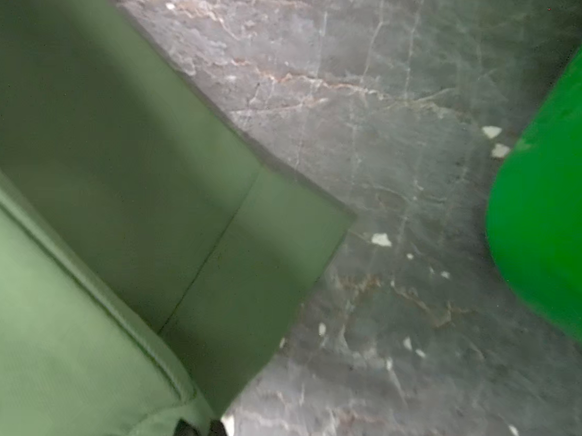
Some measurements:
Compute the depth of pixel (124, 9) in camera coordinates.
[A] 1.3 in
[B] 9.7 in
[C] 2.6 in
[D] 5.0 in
D

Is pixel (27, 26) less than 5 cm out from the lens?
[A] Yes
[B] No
B

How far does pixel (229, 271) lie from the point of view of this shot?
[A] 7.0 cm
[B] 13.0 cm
B

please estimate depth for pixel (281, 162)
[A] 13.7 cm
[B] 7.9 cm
A

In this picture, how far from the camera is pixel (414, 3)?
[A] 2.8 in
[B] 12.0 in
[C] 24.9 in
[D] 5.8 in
D

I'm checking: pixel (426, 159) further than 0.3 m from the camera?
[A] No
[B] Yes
A

